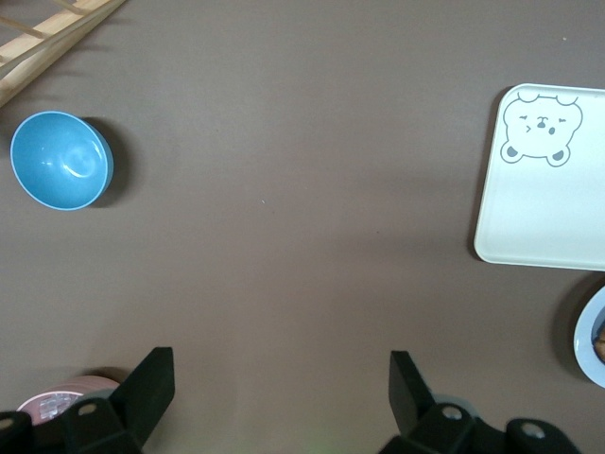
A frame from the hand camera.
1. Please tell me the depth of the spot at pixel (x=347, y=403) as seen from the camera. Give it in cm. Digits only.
64.2
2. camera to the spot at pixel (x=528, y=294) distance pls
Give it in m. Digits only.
0.594
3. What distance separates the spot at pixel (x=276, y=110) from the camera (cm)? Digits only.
53.6
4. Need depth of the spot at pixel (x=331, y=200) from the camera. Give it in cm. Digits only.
56.5
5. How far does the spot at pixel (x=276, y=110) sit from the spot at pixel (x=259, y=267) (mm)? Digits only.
243
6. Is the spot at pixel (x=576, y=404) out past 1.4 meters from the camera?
nope
